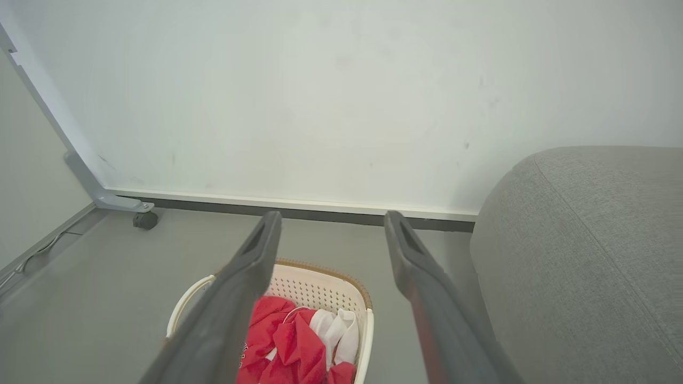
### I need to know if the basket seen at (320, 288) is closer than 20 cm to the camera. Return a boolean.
false

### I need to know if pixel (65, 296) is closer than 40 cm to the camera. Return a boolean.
false

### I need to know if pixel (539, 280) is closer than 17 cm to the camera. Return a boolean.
false

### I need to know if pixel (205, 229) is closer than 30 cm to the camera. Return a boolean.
false

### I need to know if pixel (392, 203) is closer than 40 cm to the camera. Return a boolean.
false

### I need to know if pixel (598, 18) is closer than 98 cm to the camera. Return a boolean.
true

